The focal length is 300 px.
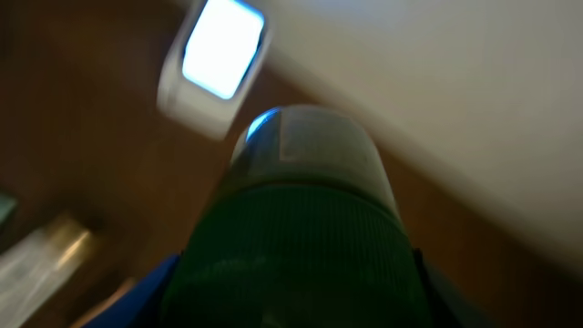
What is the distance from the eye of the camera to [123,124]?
345mm

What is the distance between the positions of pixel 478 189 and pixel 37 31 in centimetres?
66.3

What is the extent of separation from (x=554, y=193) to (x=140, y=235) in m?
0.562

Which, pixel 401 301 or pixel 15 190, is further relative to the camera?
pixel 15 190

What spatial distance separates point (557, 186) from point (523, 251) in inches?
8.00

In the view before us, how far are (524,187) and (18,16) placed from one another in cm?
69.9

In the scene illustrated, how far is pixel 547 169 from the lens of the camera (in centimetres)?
39.0

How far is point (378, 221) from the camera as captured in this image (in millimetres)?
74

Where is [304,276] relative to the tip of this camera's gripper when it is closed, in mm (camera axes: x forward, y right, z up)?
(-35, 3, 12)

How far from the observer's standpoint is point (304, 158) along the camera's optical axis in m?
0.085

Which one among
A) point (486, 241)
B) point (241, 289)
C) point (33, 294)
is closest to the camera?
point (241, 289)

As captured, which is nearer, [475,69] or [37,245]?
[37,245]

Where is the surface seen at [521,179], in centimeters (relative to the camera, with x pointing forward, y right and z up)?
(42.9, 34.1, -2.4)

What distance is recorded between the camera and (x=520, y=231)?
0.559 meters

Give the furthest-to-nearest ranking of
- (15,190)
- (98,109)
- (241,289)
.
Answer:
(98,109), (15,190), (241,289)

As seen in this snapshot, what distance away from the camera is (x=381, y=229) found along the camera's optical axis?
0.072 metres

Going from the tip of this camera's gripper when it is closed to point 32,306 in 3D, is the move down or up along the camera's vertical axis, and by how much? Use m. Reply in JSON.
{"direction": "down", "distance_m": 0.090}

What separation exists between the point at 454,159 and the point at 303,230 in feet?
1.519

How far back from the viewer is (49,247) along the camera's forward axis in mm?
263

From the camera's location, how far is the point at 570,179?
38.8 cm

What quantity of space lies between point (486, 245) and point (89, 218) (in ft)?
1.987

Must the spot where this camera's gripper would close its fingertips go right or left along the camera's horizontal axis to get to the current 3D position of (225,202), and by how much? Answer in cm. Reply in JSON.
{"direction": "left", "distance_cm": 1.7}

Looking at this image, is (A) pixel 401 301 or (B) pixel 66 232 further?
(B) pixel 66 232

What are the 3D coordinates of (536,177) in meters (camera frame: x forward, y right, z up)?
(0.411, 0.349, -0.020)

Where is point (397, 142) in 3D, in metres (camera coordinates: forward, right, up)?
(0.472, 0.174, 0.033)

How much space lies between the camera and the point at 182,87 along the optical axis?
318mm

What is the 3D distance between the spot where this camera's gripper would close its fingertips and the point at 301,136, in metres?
0.044
